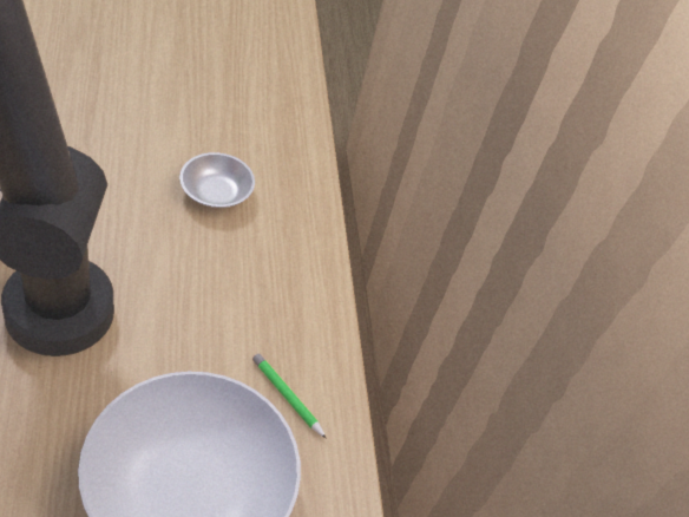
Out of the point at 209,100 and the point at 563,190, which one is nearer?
the point at 563,190

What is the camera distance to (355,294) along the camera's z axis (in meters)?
2.09

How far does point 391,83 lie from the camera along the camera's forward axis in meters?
1.95

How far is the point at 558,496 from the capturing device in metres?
1.08

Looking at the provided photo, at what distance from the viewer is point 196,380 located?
855 millimetres

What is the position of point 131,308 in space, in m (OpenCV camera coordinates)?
(-0.228, 0.054, 0.945)

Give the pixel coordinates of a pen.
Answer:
[288, 393]

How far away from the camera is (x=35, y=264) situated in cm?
79.1

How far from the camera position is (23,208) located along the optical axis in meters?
0.75

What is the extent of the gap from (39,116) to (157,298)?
12.14 inches

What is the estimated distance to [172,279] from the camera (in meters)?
0.98

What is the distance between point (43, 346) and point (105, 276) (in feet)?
0.32

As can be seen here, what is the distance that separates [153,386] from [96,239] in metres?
0.23

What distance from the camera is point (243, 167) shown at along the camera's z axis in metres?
1.08

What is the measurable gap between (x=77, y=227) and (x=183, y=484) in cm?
25.9

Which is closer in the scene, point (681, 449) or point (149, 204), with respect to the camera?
point (681, 449)

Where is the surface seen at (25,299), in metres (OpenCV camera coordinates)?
(-0.318, 0.041, 0.882)

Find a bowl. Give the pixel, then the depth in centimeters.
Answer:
(189, 463), 84.2 centimeters

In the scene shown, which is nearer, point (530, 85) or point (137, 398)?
point (137, 398)
